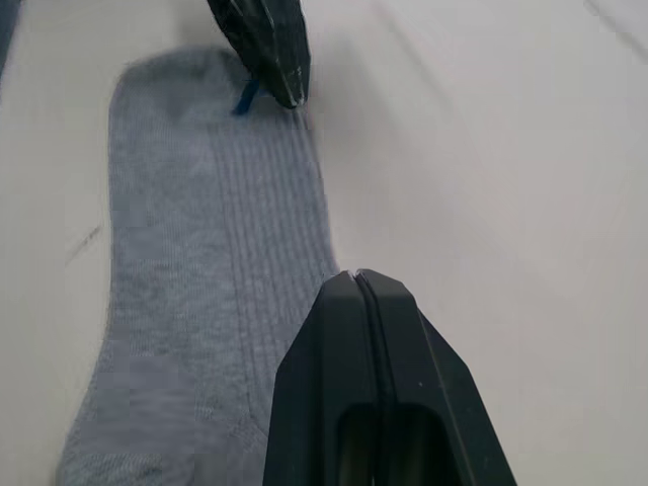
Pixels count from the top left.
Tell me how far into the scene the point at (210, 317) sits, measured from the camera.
about 122 millimeters
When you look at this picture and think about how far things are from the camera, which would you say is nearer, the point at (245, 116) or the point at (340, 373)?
the point at (340, 373)
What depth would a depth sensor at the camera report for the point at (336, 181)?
about 163 millimeters
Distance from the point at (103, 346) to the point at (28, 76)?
about 140 millimeters
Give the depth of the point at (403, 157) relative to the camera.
about 176 millimeters
